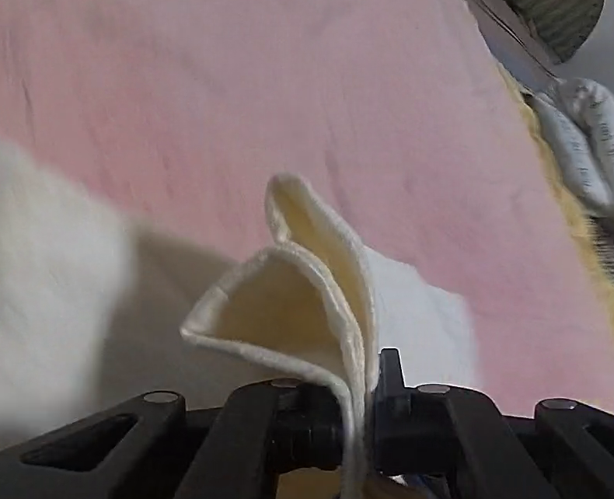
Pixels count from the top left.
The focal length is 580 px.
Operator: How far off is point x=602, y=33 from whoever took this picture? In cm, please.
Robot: approximately 182.8 cm
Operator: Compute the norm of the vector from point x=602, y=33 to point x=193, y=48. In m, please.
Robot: approximately 2.052 m
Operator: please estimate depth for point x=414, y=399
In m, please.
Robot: approximately 0.106 m
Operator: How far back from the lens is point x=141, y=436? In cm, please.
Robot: approximately 8.5 cm
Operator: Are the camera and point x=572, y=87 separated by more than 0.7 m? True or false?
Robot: true
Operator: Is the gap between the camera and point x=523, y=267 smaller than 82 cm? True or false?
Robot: true
